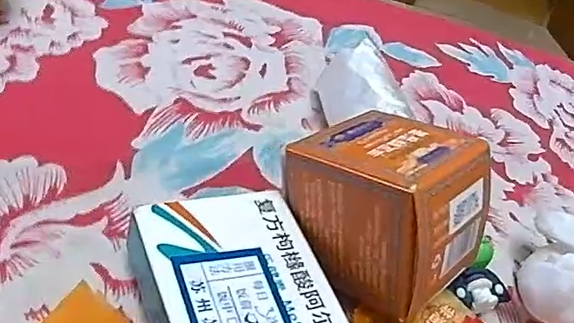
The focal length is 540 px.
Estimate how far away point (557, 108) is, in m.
0.315
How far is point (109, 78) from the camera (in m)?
0.226
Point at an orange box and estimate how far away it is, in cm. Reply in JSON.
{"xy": [387, 196], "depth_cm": 13.7}
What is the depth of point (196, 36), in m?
0.261
